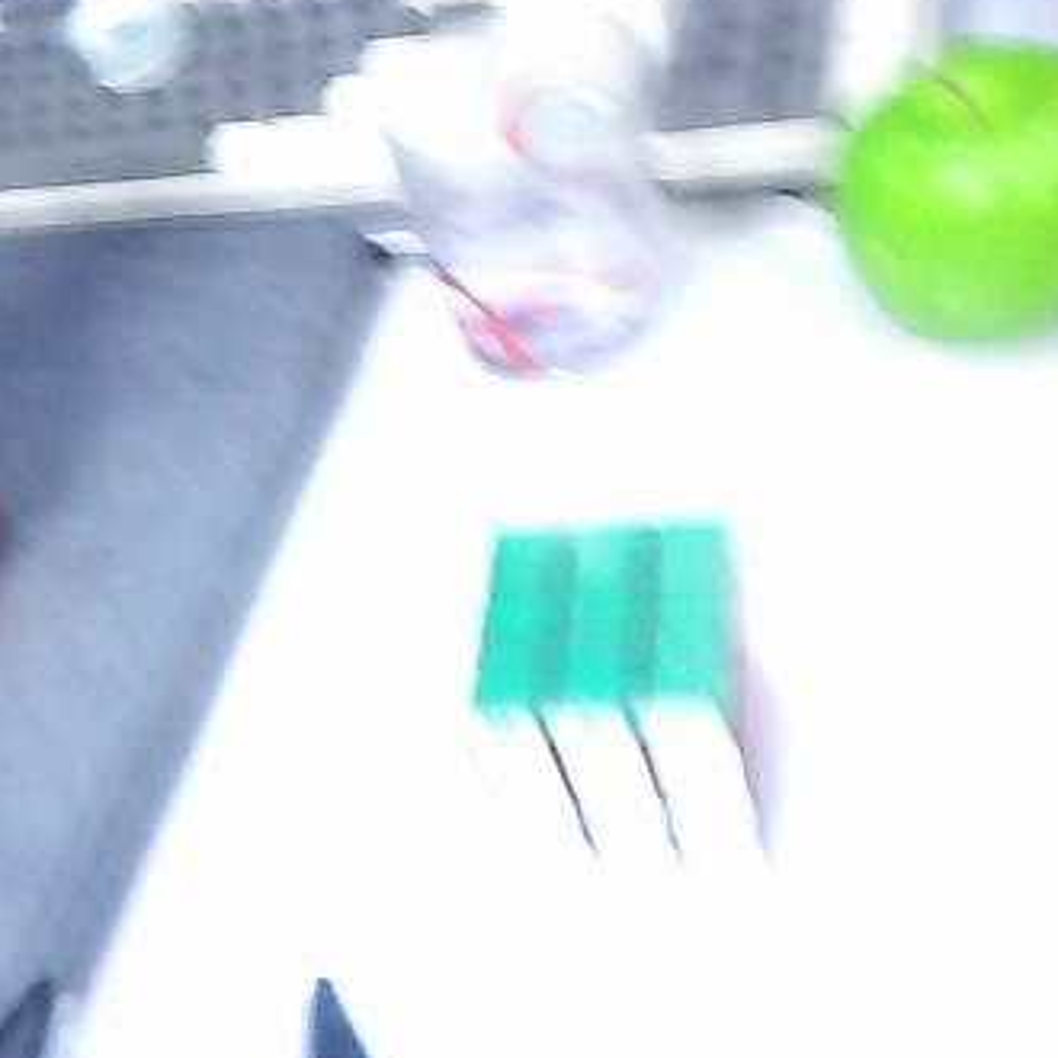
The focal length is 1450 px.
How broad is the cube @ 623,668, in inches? 2.1 in
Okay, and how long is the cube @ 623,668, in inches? 3.0 in
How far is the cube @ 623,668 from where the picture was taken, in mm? 308 mm
